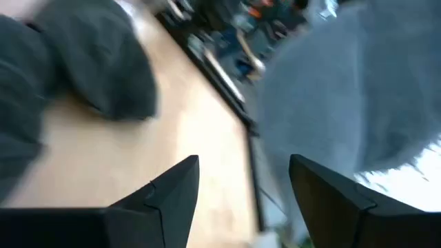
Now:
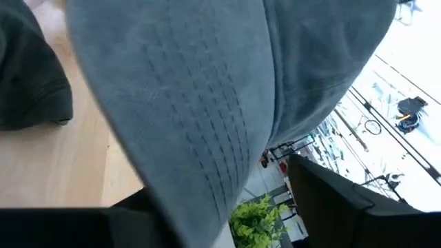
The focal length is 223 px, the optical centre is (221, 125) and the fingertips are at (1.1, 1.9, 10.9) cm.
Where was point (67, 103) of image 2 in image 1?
[152, 104]
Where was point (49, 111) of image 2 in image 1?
[139, 109]
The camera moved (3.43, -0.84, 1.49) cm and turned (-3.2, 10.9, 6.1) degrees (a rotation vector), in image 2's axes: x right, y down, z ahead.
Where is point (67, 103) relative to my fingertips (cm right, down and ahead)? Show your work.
Match in image 1: (152, 104)
Lens distortion: small, but the shift is too small to rely on once the turn is undone
Depth ≈ 27.1 cm
Right of the camera ≈ -19.0 cm
Down from the camera ≈ -2.7 cm
From the fingertips = (right, down, depth) − fingertips = (-19.0, -2.7, 27.1) − (1.1, 1.9, 10.9) = (-20.1, -4.6, 16.2) cm
Between the fingers? no
